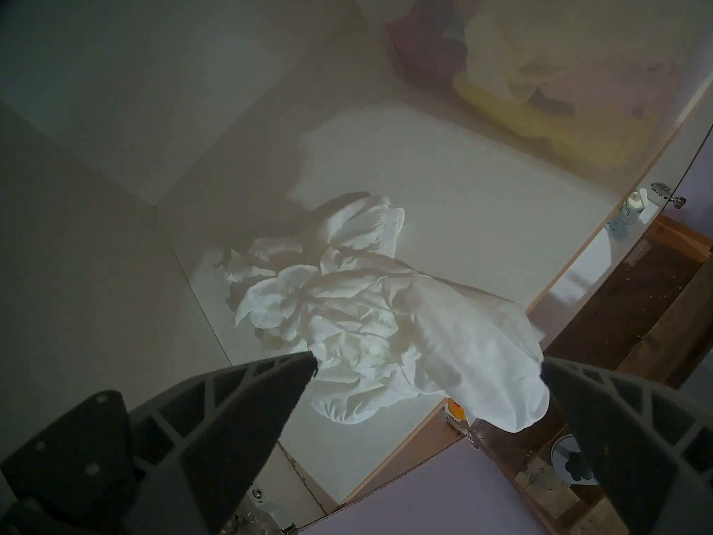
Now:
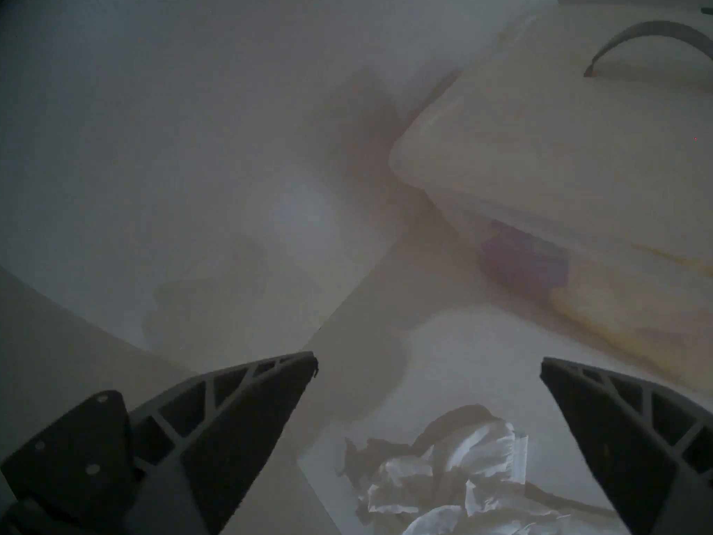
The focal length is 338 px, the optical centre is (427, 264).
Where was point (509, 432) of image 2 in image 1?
[383, 203]
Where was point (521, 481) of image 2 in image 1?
[390, 255]
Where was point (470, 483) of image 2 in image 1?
[334, 250]
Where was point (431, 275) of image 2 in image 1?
[341, 79]
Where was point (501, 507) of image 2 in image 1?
[359, 267]
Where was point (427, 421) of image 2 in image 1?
[310, 210]
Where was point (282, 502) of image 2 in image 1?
[148, 282]
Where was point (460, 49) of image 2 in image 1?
out of view
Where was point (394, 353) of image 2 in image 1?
[289, 152]
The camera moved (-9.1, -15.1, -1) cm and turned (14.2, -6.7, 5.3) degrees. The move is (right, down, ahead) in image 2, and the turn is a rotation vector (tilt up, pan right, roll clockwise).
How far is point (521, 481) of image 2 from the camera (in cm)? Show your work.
In image 1: (390, 255)
Lens distortion: too large to triangulate
Depth ≈ 32.8 cm
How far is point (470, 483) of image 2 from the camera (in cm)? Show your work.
In image 1: (334, 250)
Lens distortion: too large to triangulate
Depth ≈ 32.2 cm
